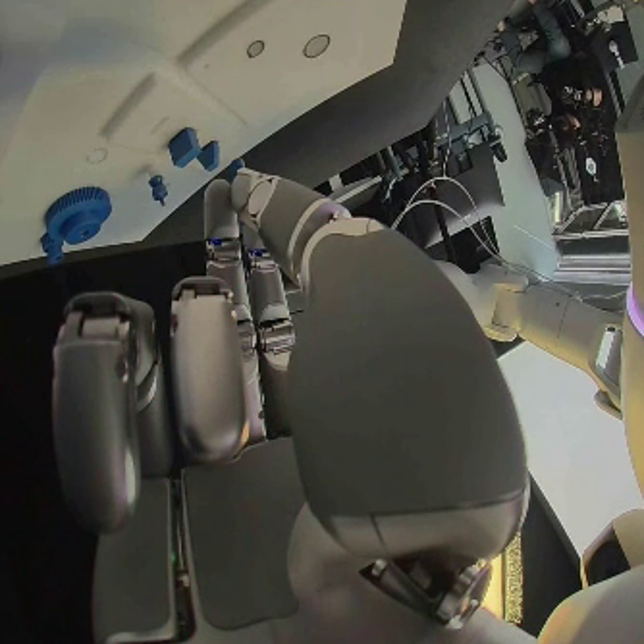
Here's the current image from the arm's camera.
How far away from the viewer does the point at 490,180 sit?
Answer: 125.5 cm.
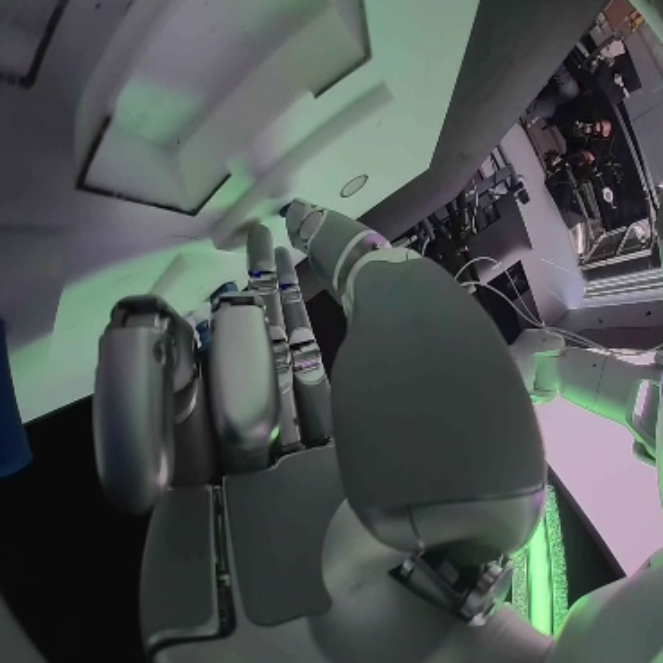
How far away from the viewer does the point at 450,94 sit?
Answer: 10.9 cm.
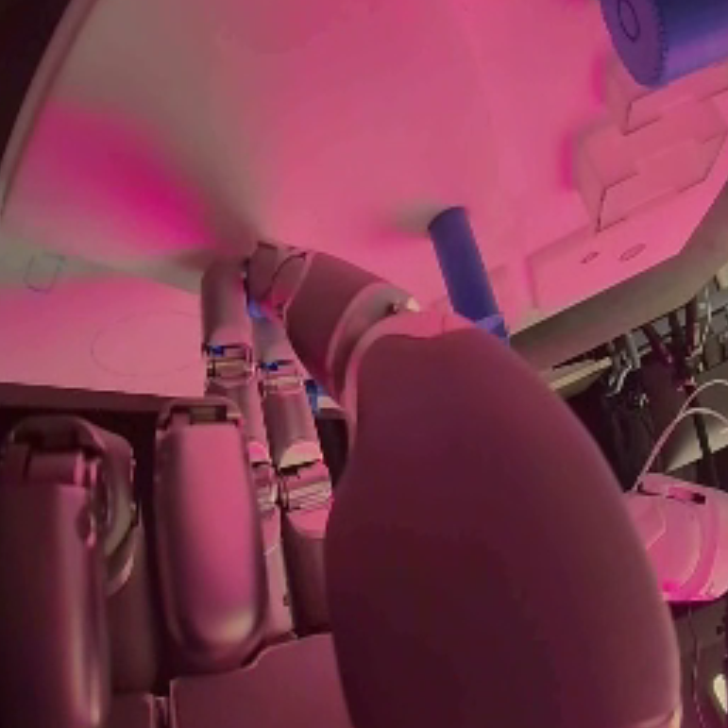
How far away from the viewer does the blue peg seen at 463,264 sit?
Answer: 13.2 cm.
